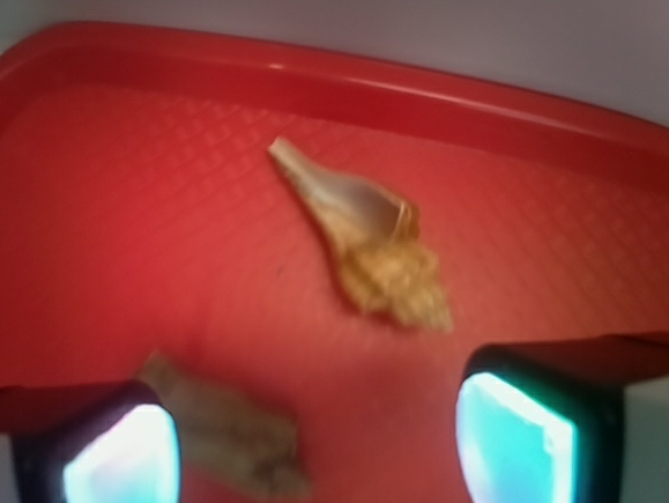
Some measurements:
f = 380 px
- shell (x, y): <368, 239>
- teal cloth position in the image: Not in frame
